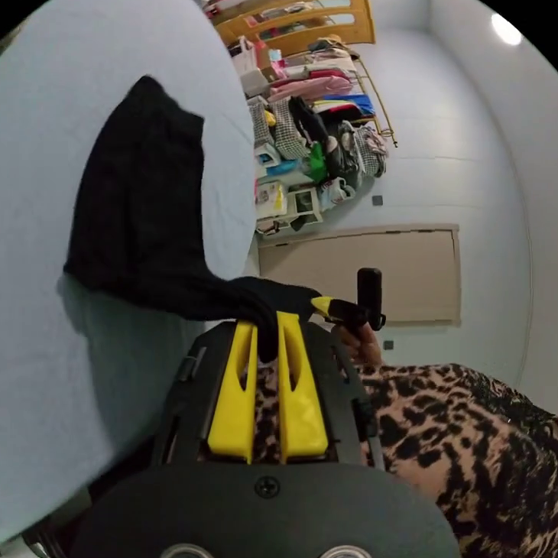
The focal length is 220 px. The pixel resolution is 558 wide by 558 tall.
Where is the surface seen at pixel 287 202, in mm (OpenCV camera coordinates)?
(79, -704, 1957)

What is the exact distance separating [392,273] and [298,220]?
3.510 ft

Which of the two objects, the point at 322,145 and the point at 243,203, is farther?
the point at 322,145

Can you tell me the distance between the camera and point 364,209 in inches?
83.46

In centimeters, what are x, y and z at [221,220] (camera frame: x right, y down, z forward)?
(-13.1, -13.9, 48.8)

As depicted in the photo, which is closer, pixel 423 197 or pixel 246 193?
pixel 246 193

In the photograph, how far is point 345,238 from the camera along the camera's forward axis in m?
2.193

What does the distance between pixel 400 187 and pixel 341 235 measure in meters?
0.821

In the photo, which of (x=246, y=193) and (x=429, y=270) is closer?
(x=246, y=193)

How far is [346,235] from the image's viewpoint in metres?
2.191

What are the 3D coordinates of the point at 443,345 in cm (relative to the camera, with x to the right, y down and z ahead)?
(178.2, 62.5, 185.5)

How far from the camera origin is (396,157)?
1.935 meters

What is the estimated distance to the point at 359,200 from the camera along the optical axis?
83.72 inches

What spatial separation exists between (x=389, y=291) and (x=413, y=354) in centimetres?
74.1

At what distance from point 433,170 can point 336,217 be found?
3.961 ft

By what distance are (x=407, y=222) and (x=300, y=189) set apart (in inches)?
44.18

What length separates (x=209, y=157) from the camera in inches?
17.66

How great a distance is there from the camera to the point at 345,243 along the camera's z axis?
2199mm

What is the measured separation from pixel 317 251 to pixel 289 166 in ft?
3.081

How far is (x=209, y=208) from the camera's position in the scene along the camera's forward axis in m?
0.446

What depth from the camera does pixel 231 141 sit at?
547 mm
